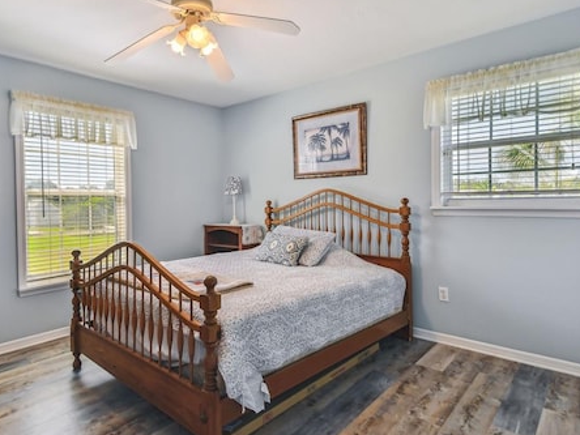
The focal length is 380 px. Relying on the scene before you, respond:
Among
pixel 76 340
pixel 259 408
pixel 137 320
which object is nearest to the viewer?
pixel 259 408

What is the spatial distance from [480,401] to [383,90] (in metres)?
2.56

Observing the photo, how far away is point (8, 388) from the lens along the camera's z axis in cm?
237

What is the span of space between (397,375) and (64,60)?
3.70m

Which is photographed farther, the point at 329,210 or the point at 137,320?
the point at 329,210

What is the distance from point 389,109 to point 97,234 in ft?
10.0

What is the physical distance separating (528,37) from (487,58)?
0.88ft

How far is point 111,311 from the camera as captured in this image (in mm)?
2367

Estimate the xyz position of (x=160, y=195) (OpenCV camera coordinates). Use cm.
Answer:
(-150, -26, 415)

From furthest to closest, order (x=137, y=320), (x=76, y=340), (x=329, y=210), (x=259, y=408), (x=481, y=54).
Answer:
(x=329, y=210) → (x=481, y=54) → (x=76, y=340) → (x=137, y=320) → (x=259, y=408)

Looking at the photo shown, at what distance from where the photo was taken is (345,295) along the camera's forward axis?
2643 millimetres

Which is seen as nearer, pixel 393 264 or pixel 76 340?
pixel 76 340

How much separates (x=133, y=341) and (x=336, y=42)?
2645 mm

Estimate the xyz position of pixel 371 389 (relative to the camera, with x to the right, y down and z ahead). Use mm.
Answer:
(512, 1124, 2619)

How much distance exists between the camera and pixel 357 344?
2.76 metres

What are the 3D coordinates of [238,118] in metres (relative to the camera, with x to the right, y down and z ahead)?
(-0.69, -1.29, 4.77)

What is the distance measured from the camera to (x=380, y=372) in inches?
113

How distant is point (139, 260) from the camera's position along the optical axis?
3.59 m

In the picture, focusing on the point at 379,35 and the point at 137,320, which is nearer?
the point at 137,320

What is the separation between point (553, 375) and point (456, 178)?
5.02ft

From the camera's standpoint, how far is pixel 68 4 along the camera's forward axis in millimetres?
2152

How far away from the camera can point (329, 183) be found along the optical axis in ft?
13.2

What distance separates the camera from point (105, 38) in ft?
8.69
